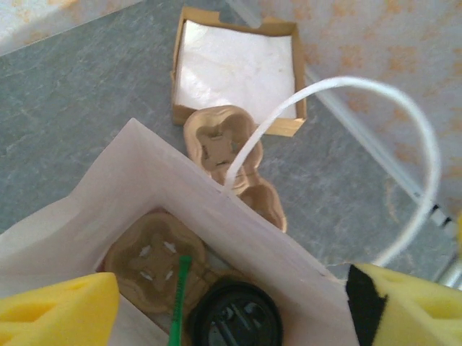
Wrist image vertical direction from the tool axis for the takeout coffee @ <236, 318> = down
fingertips to the white paper bag @ <167, 173> = 12.5 centimeters
end effector line-up move for the green stirrer @ <179, 303> = 5.9 centimeters to the left, 20.6 centimeters down
the green stirrer @ <179, 303> offset from the jaw tips along pointing direction = 15.8 centimeters
the takeout coffee @ <236, 318> offset left or right of the jaws = 0.5 centimeters to the right
Euclidean distance to the brown pulp carrier @ <150, 260> from fingertips = 31.3 centimeters
